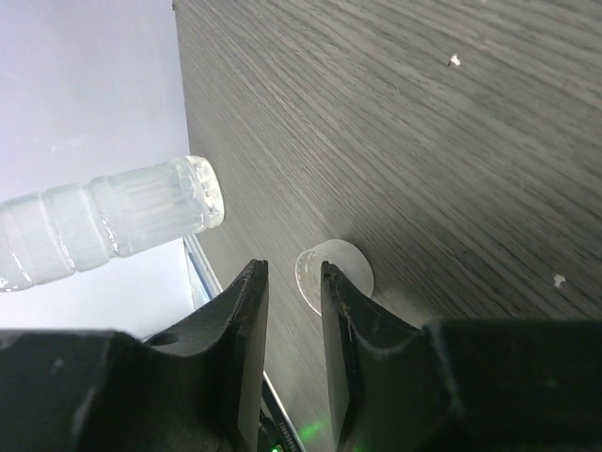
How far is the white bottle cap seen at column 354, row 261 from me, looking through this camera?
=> 14.4 cm.
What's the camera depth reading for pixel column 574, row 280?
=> 7.8 cm.
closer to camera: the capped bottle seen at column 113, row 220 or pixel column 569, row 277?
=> Pixel column 569, row 277.
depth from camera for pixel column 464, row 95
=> 8.8 cm.
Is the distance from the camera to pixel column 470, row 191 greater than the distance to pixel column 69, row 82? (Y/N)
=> N.
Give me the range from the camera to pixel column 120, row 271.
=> 50.0 cm.
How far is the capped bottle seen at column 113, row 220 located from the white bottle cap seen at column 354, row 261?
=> 19.4 cm.
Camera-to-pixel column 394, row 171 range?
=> 11.7 cm.
